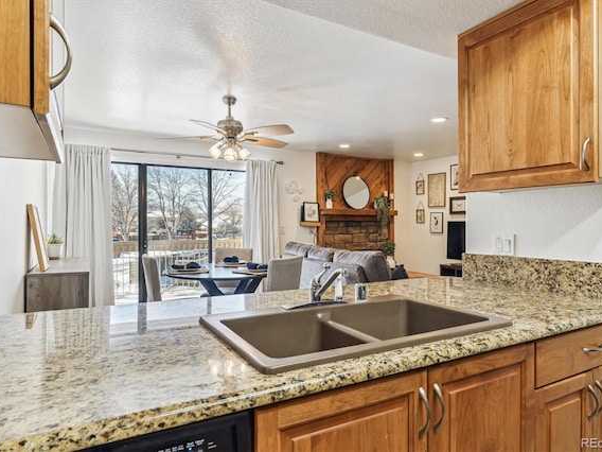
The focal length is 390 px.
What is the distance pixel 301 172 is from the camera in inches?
253

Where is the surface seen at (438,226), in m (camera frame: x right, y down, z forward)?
(2.48, 0.01, 7.05)

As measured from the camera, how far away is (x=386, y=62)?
2.91 meters

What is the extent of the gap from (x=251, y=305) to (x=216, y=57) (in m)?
2.02

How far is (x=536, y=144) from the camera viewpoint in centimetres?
150

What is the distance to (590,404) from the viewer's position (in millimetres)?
1325

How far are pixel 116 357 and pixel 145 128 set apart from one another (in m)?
4.45

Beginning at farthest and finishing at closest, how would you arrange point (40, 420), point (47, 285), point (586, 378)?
point (47, 285) → point (586, 378) → point (40, 420)

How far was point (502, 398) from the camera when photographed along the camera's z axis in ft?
3.64

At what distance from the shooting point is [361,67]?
9.87 ft

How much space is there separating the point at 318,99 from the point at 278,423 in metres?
3.37

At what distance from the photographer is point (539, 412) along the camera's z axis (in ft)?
3.89

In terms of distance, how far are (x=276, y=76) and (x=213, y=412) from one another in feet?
9.51

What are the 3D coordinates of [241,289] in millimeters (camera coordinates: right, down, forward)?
(-592, 626, 3936)

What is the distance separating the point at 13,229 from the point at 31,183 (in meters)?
0.79

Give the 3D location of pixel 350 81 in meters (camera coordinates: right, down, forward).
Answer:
(0.41, -1.21, 3.29)

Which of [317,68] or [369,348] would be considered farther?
[317,68]

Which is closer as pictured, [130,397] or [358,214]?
[130,397]

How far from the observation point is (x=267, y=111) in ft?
13.6

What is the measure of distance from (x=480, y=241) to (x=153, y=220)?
453 centimetres

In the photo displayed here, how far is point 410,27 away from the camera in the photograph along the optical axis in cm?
174

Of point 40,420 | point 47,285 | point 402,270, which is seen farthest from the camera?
point 402,270
